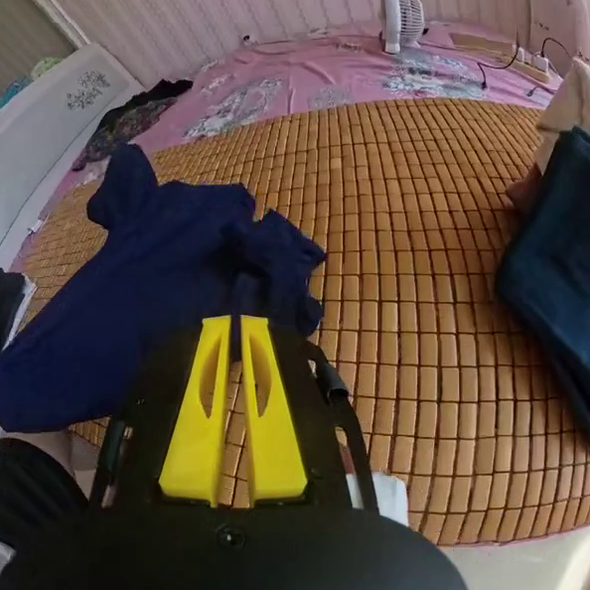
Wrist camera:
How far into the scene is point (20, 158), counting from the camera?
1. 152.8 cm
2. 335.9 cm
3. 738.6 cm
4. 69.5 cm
4. 69.5 cm
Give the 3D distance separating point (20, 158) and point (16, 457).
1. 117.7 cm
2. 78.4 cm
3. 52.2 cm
1. 117.7 cm
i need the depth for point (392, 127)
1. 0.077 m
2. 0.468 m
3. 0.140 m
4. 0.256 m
2. 0.468 m
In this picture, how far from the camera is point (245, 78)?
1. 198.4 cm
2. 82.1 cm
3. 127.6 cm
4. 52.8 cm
2. 82.1 cm
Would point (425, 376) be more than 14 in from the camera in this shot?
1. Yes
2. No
2. No
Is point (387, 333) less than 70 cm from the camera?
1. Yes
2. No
1. Yes
